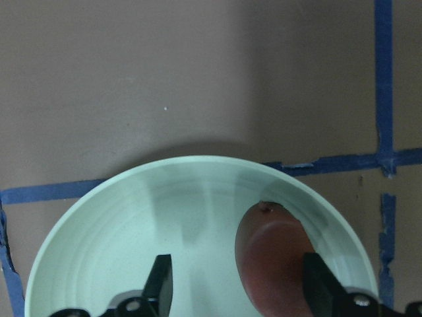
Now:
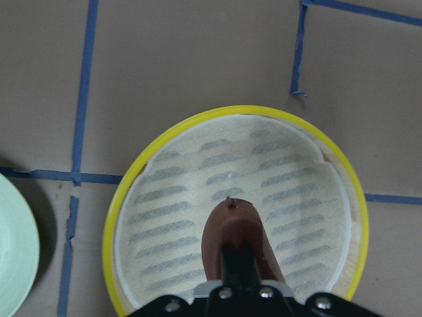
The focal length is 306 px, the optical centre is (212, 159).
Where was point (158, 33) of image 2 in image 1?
out of view
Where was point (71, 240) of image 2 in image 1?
[389, 266]
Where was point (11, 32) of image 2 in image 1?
out of view
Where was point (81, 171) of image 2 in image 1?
[395, 148]
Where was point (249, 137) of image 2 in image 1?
out of view
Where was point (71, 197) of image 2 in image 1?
[382, 195]
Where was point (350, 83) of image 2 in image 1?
out of view
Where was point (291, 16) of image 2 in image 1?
out of view
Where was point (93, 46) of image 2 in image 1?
out of view
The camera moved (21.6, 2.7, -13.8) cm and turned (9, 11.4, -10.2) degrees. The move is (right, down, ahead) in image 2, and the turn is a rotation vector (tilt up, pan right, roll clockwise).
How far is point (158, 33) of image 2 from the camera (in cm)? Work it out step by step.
Match in image 1: out of view, so can't triangulate
Depth: about 35.1 cm
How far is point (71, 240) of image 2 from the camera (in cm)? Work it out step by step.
Match in image 1: (389, 266)
Lens distortion: small
Corrected for the turn = (389, 266) rotated by (-9, -11.4, 10.2) degrees = (300, 336)
Shift in x = 300 - 71 = 229 px
Pixels from centre = 300 - 212 = 88 px
Depth = (focal length * move right - pixels from centre * move ahead) / shift = (306 * 21.6 - 88 * (-13.8)) / 229 = (6609.6 - (-1214.4)) / 229 = 7824 / 229 = 34.2 cm
